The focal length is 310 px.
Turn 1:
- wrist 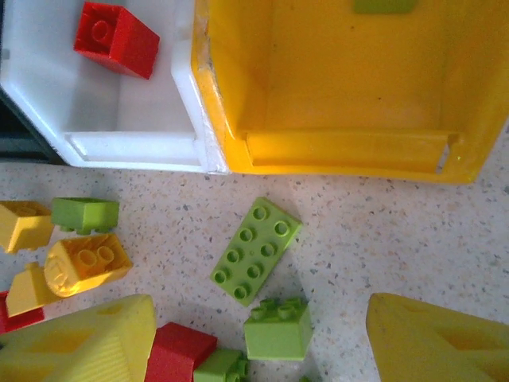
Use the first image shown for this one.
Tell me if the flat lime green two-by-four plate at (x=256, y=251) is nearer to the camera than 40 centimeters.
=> Yes.
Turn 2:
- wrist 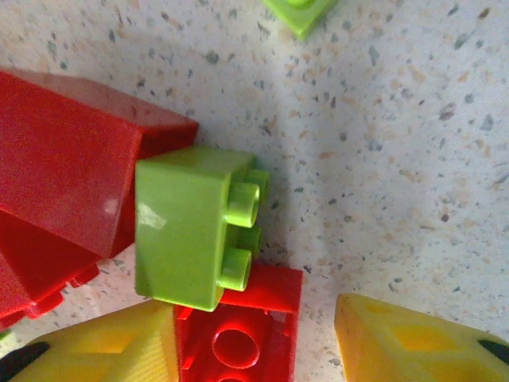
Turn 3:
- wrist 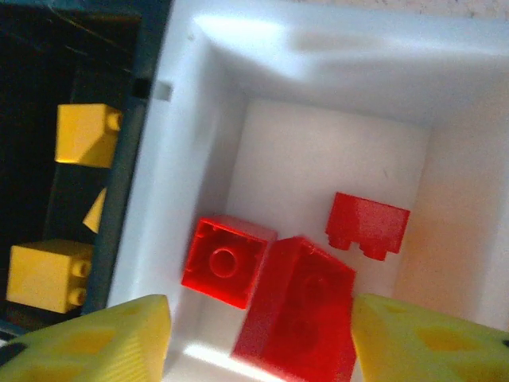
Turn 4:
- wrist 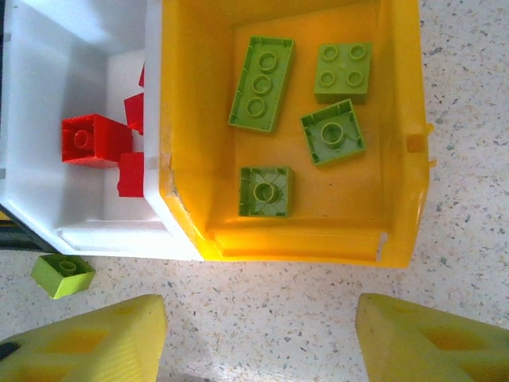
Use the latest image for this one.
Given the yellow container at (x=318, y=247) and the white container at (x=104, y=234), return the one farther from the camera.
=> The white container is further.
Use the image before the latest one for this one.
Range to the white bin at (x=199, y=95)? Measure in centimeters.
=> Roughly 11.9 centimeters from the viewpoint.
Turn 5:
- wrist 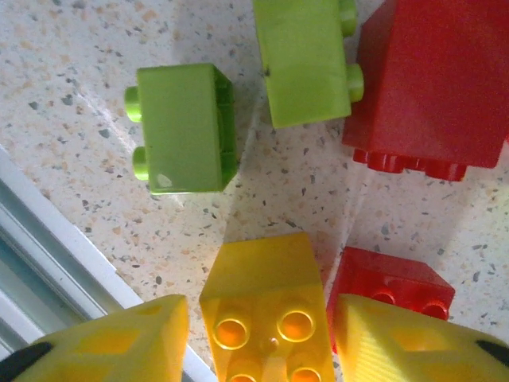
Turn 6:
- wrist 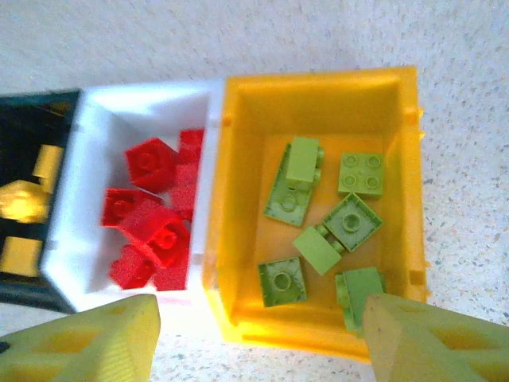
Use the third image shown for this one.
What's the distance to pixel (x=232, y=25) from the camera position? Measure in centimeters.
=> The depth is 10.3 centimeters.
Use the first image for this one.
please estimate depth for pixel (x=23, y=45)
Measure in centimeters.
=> Estimated at 17.1 centimeters.
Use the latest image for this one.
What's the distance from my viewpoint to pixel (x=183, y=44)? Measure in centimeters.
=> Its depth is about 33.2 centimeters.
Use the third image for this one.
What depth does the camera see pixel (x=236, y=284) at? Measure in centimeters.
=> It's roughly 13.8 centimeters from the lens.
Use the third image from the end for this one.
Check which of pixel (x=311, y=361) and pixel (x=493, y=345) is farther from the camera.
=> pixel (x=311, y=361)
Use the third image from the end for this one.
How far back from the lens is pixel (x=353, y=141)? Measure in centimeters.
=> It's about 18.6 centimeters away.
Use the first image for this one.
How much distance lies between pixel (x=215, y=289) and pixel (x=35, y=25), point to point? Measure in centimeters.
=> Close to 19.2 centimeters.
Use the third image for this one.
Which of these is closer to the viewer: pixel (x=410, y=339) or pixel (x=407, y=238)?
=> pixel (x=410, y=339)
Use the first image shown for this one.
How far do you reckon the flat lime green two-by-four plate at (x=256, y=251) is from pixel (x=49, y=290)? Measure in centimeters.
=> roughly 16.7 centimeters
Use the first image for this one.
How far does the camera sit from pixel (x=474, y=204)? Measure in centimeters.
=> Maybe 16.3 centimeters.
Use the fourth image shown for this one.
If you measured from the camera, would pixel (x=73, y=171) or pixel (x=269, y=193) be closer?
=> Pixel (x=269, y=193), by the look of it.
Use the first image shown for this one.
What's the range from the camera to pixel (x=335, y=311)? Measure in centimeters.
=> It's roughly 18.5 centimeters from the lens.
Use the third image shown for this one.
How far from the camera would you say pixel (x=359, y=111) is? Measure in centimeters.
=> It's about 16.1 centimeters away.
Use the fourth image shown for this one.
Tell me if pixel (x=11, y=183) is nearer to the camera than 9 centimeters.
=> No.
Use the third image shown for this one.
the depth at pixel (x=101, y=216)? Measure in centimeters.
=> It's roughly 11.1 centimeters from the lens.
